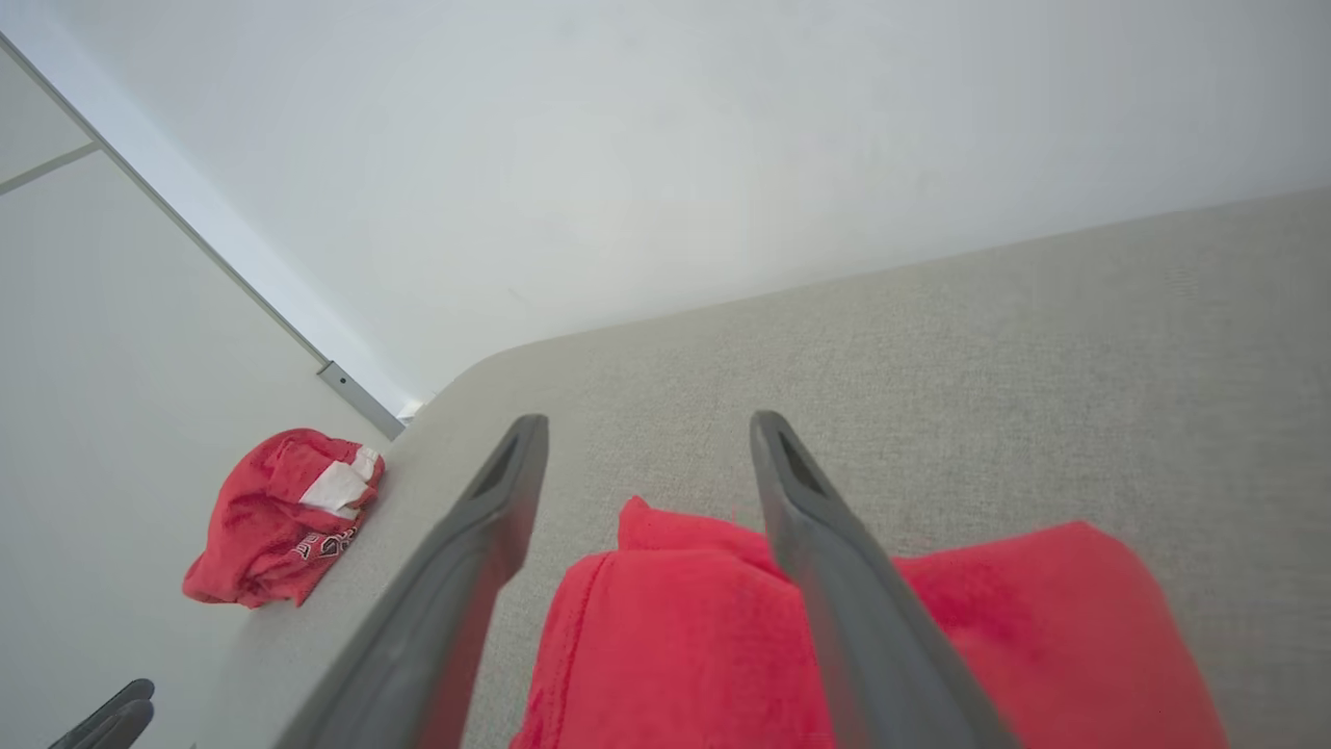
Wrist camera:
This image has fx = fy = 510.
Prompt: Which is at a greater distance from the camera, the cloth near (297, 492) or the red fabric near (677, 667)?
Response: the cloth

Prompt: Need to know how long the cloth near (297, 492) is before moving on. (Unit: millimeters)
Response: 162 mm

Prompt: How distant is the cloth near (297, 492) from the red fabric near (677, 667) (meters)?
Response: 0.421 m

